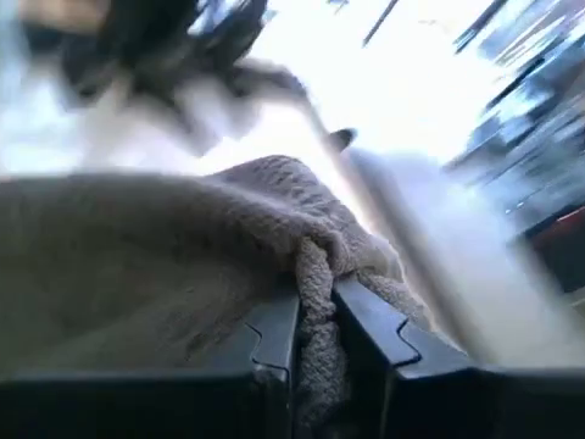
[request] Find the depth of the spot at column 391, row 159.
[reply] 2.54 m
[request] Say how far the spot at column 535, row 123 is from the spot at column 216, row 328.
[reply] 3.23 m
[request] What's the distance from my viewpoint to the spot at column 394, row 51?
[reply] 3.45 m
[request] How far away does the spot at column 166, row 203 sit from the point where this was shot?
[reply] 0.12 m
[request] Based on this photo, what's the distance between the spot at column 391, row 159 and the spot at column 77, row 214?
[reply] 2.54 m
[request] Find which of the spot at column 216, row 328 and the spot at column 535, row 123 lies farther from the camera.
[reply] the spot at column 535, row 123
